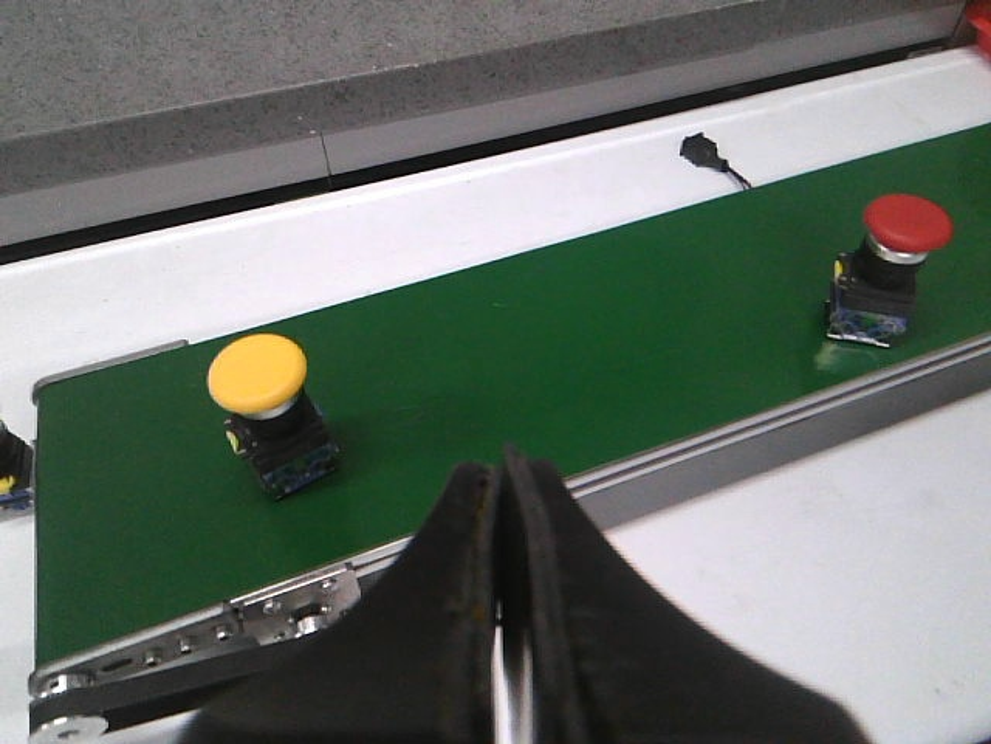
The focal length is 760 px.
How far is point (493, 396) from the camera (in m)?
0.383
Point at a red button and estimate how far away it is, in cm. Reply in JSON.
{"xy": [906, 223], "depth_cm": 36.2}
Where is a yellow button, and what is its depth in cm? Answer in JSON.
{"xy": [256, 375], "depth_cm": 30.4}
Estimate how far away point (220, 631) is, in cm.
31.7
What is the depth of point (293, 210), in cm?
57.8
